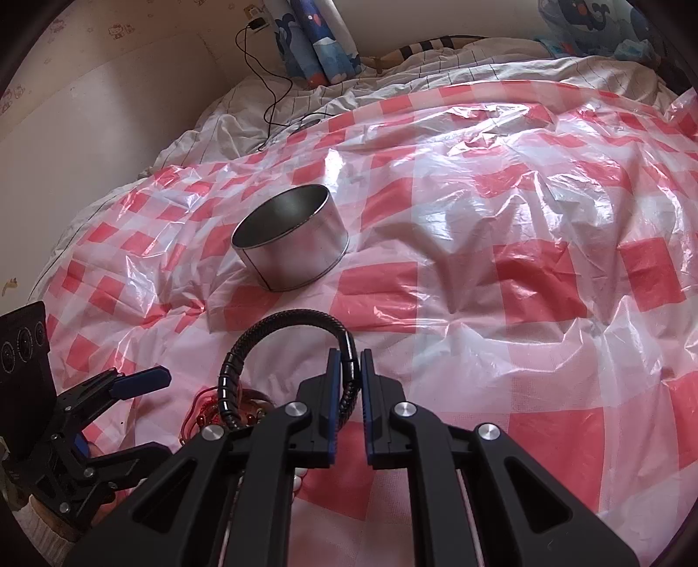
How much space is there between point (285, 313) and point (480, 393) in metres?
0.114

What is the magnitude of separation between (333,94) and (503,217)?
0.738 meters

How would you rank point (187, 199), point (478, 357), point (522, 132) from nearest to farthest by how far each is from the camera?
point (478, 357) < point (522, 132) < point (187, 199)

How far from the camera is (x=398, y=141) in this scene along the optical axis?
0.324 meters

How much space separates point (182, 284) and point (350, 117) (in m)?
0.416

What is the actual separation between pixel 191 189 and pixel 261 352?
0.508 metres

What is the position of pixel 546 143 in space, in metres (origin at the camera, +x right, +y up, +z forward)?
(0.231, 0.176, 0.215)

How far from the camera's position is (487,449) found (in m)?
0.057

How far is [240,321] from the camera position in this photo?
21.7 centimetres

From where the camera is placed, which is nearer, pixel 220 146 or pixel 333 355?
pixel 333 355

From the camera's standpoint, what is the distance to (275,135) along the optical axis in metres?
0.654

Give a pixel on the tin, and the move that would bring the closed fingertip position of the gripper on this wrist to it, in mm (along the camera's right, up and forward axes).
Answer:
(292, 240), offset (-44, 76, 66)

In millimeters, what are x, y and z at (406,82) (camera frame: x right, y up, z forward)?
(148, 556, 536)

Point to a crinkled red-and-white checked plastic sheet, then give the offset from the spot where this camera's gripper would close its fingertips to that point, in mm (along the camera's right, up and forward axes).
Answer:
[501,261], offset (92, 56, 17)

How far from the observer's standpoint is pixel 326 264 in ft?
0.722

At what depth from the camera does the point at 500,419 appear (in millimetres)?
98

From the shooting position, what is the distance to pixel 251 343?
0.485ft

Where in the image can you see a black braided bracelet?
(279, 322)

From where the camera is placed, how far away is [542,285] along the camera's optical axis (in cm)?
12.8

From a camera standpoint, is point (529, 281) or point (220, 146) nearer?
point (529, 281)

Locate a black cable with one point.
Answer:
(264, 75)
